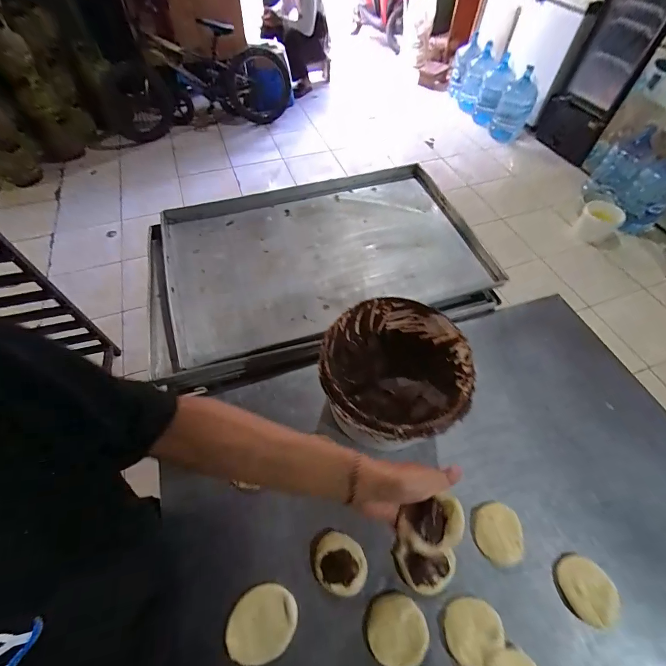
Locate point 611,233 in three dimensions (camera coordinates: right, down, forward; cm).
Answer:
(176.3, -63.0, 210.6)

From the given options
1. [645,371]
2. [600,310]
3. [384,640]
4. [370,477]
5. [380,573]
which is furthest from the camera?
[600,310]

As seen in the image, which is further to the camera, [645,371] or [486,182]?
[486,182]

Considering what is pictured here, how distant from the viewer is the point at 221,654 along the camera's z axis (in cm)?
42.1

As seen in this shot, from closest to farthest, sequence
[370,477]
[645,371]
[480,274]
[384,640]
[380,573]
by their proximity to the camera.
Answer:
[370,477] → [384,640] → [380,573] → [480,274] → [645,371]

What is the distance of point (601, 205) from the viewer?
6.753 ft

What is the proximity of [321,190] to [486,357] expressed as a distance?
59.3 cm

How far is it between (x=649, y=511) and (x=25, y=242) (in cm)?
285.7

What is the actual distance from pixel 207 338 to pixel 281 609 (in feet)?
1.509

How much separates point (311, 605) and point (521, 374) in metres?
0.548

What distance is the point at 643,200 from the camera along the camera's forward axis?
6.525ft

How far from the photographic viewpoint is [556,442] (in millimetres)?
595

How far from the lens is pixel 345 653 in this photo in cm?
42.9

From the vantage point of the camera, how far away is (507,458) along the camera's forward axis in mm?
574

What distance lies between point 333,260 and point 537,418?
20.79 inches

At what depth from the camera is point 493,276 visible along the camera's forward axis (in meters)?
0.787

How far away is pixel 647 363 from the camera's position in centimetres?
165.6

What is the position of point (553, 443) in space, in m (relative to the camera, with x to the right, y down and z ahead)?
(0.394, 0.198, 0.594)

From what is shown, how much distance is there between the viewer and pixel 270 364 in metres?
0.657

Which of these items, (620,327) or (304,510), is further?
(620,327)

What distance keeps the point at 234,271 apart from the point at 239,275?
0.019 m

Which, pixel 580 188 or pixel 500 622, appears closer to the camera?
pixel 500 622

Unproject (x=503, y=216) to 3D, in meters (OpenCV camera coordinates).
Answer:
(1.159, -0.795, 2.263)
